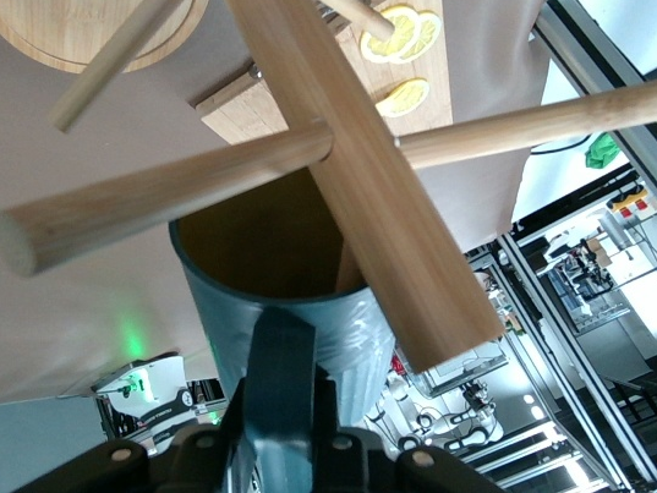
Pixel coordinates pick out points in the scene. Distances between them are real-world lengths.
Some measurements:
**Question:** Straight-line distance, the spot at pixel (239, 224) to the spot at pixel (59, 197)?
**Answer:** About 122 millimetres

**Question:** What's the camera depth reading for the spot at pixel (211, 181)?
**Answer:** About 89 millimetres

**Question:** At what distance from the camera does the spot at pixel (230, 377) appear?
**Answer:** About 161 millimetres

**Question:** Of the spot at pixel (59, 197) and the spot at pixel (83, 11), which lies nearer to the camera?
**Answer:** The spot at pixel (59, 197)

**Question:** Give the depth of the spot at pixel (374, 472) relative to the camera.
**Answer:** About 114 millimetres

**Question:** Which one's nearer, the spot at pixel (239, 224) or the spot at pixel (99, 141)?
**Answer:** The spot at pixel (239, 224)

